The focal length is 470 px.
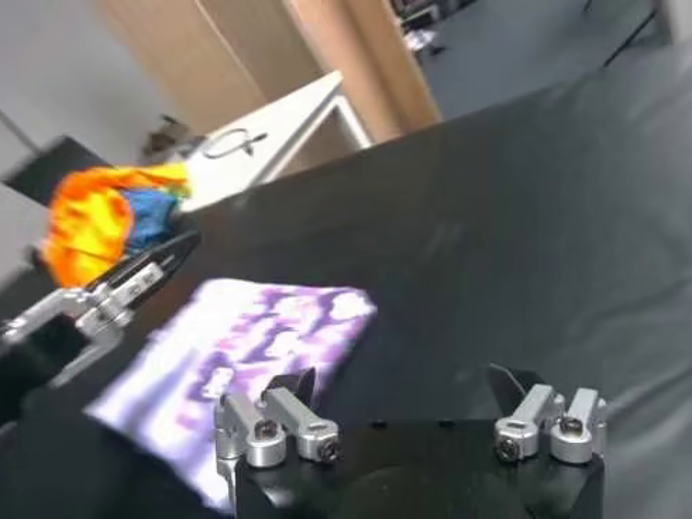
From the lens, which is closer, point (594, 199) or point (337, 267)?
point (594, 199)

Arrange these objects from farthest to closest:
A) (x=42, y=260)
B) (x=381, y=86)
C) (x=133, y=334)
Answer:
(x=381, y=86)
(x=42, y=260)
(x=133, y=334)

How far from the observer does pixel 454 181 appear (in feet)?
1.584

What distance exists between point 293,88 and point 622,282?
7.066ft

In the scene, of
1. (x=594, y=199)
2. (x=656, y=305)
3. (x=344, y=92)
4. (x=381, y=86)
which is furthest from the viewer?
(x=381, y=86)

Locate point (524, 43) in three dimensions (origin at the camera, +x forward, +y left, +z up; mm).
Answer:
(2993, -1184, 1429)

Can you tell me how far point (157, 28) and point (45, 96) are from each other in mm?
1851

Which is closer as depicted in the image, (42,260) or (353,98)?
(42,260)

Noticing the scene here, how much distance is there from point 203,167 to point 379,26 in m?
1.287

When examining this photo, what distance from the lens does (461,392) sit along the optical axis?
0.944 ft

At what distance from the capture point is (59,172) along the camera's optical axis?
1.494 metres

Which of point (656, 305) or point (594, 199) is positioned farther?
point (594, 199)

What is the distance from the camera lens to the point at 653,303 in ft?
0.836

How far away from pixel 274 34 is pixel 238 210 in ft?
4.997

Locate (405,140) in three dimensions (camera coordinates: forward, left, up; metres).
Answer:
(0.633, -0.082, 0.163)

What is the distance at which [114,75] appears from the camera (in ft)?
13.064

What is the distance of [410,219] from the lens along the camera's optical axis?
0.477 meters

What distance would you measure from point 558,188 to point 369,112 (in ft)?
6.617

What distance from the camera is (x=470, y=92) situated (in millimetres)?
2879

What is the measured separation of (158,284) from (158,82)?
2.564m

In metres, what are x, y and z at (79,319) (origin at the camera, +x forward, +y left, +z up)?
(0.260, 0.144, -0.032)

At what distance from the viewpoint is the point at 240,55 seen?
2267 millimetres

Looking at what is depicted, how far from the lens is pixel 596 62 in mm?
2254
